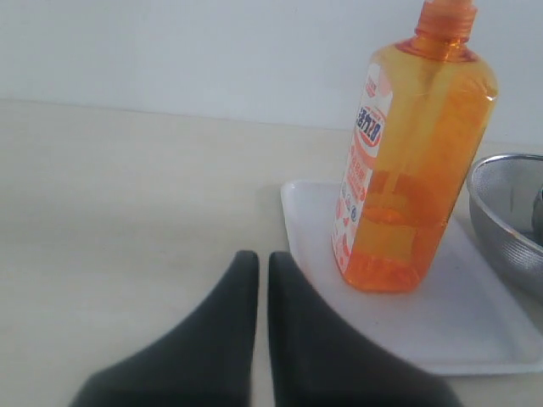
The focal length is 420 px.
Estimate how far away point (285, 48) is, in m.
0.597
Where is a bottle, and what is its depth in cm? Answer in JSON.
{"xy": [430, 91], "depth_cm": 26.7}
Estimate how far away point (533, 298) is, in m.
0.382
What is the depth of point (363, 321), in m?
0.339
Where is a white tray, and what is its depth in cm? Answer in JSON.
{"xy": [461, 326], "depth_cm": 34.6}
